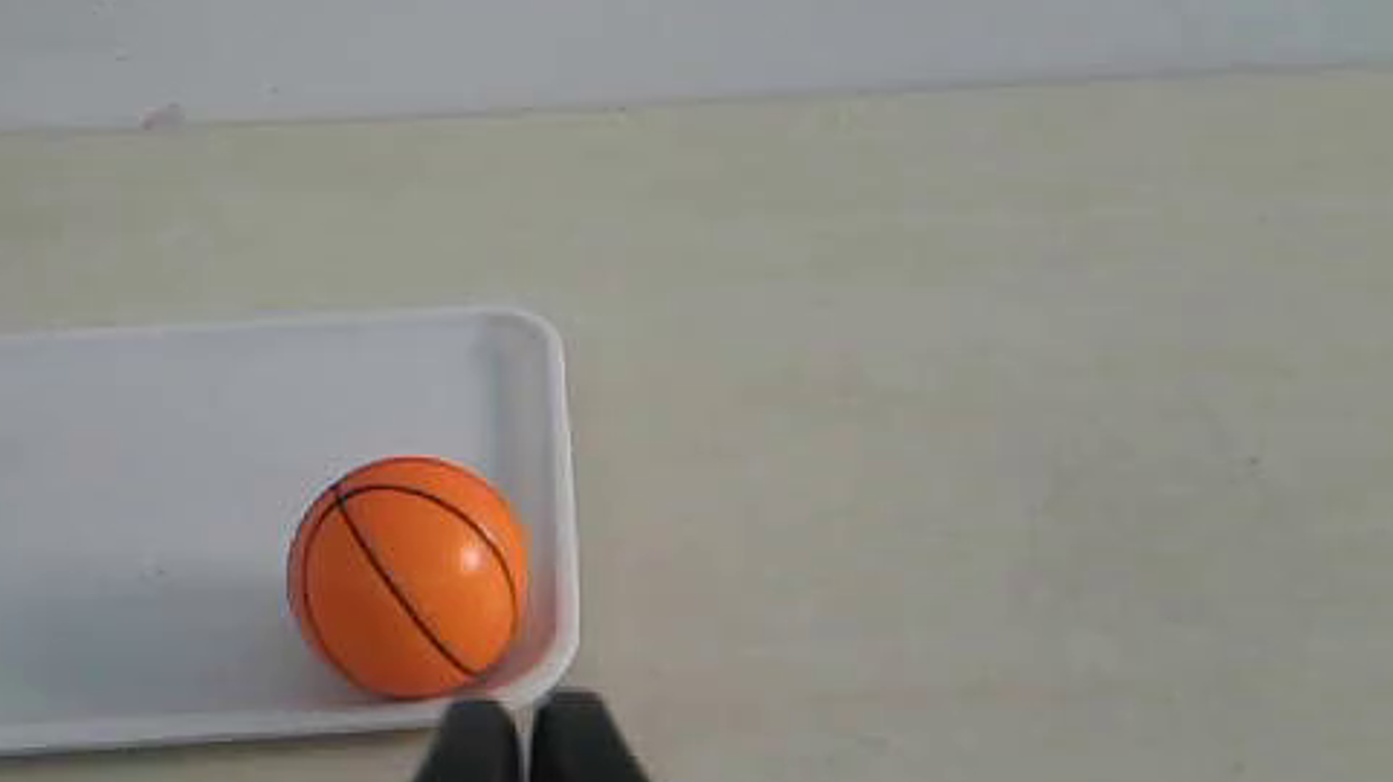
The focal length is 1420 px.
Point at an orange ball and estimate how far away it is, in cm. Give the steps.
Position in the image: (406, 557)
Edge pixels: (288, 577), (525, 577)
Size in pixels = 525 − 288 = 237 px
True size ≈ 5.8 cm
Depth = focal length × true size / size in pixels = 1420 × 5.8 / 237 = 34.8 cm
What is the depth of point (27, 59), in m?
0.674
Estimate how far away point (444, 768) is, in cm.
10.1
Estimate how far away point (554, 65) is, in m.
0.664
